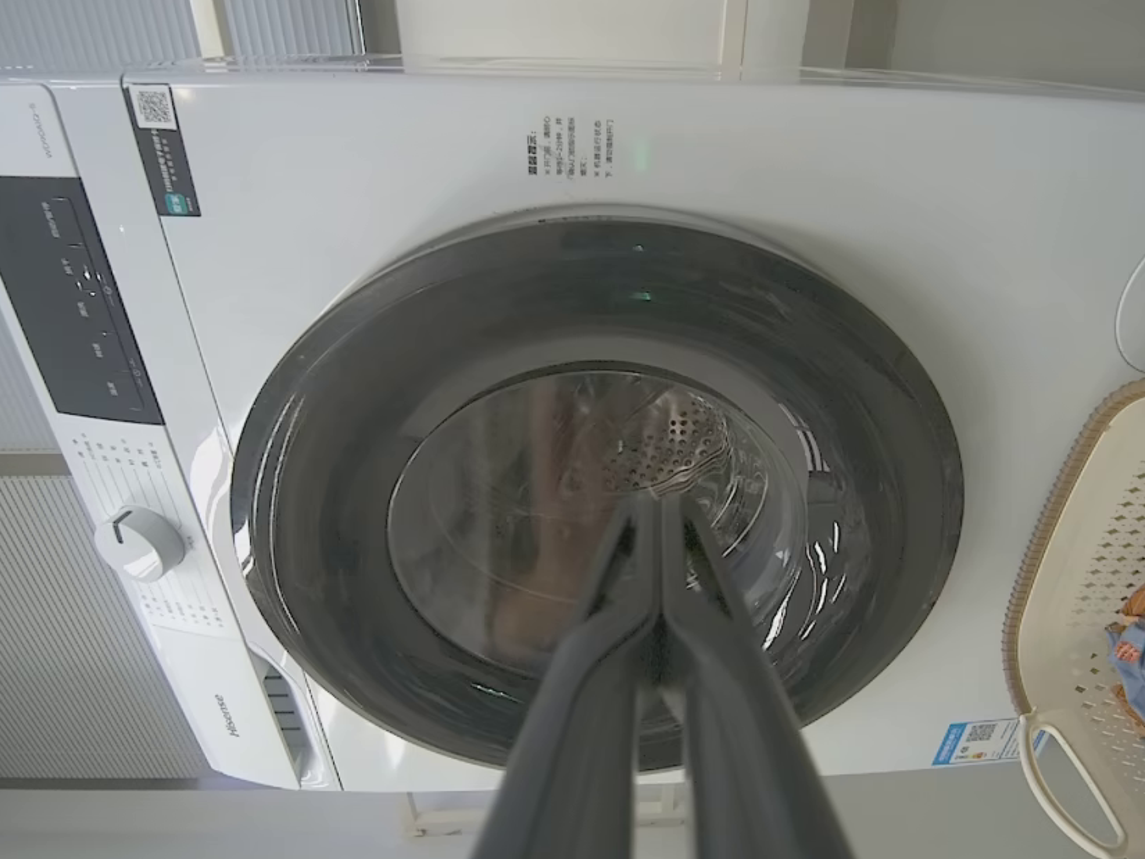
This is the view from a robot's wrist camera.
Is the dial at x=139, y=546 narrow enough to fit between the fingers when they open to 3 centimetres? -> no
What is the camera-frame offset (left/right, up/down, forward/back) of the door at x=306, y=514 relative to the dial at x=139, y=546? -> right 13.9 centimetres, up 3.0 centimetres, back 4.4 centimetres
